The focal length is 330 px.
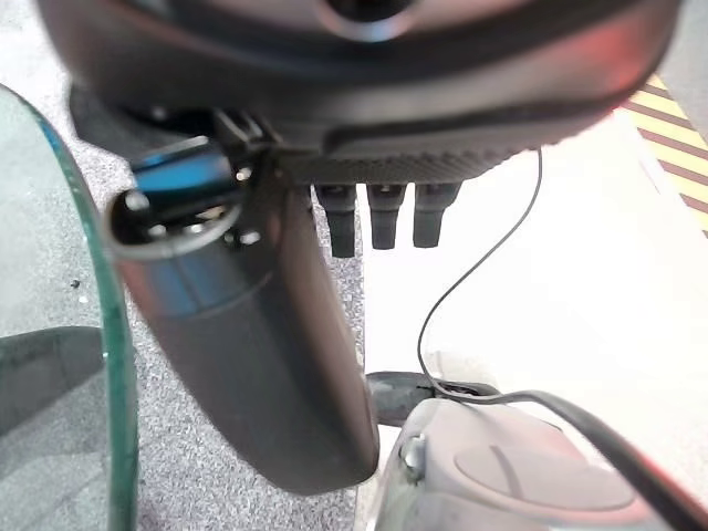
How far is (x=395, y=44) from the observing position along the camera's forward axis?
1.63 inches

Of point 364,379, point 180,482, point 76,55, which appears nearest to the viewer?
point 76,55

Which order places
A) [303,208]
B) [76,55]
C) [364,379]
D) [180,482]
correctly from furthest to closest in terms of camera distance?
[180,482]
[364,379]
[303,208]
[76,55]

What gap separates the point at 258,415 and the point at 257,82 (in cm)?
5.5

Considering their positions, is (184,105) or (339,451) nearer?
(184,105)

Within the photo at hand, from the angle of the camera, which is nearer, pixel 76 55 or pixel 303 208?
pixel 76 55

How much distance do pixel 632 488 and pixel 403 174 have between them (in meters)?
0.094

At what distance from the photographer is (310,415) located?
0.067 metres

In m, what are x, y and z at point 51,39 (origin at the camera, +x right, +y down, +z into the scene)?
(-0.037, -0.029, 0.041)

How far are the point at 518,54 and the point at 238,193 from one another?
41mm

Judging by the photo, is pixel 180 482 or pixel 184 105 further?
pixel 180 482

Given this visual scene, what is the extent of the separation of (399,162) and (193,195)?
37 millimetres

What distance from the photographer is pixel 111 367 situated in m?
0.130

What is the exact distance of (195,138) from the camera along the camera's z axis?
0.047 metres

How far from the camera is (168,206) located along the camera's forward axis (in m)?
0.049

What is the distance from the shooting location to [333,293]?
76 millimetres

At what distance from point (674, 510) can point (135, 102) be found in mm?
137

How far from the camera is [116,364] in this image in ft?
0.428

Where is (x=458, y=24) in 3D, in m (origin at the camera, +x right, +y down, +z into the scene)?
(0.013, -0.030, 0.040)

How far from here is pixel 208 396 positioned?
0.198 ft

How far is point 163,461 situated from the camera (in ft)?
1.655

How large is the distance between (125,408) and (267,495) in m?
0.448

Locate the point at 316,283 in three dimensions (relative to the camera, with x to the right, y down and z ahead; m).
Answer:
(-0.007, 0.001, 0.063)
